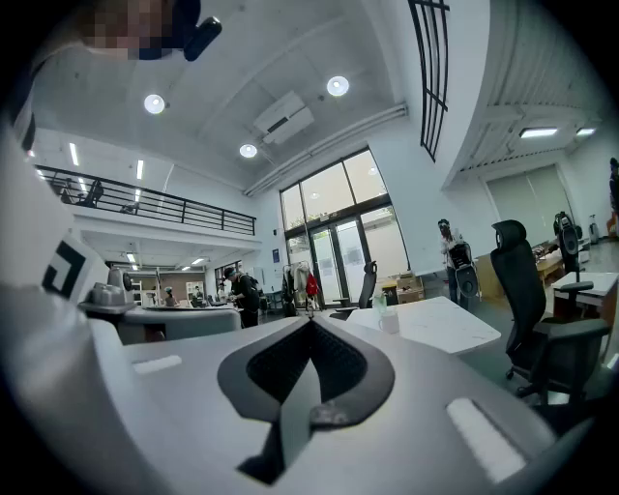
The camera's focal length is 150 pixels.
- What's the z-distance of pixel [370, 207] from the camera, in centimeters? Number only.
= 360.9
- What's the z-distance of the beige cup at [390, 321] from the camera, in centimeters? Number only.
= 66.3
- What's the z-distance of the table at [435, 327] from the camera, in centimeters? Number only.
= 49.7
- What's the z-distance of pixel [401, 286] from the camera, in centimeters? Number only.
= 263.0
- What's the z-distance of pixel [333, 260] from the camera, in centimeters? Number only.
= 420.6
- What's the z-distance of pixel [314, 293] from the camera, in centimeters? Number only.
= 380.9
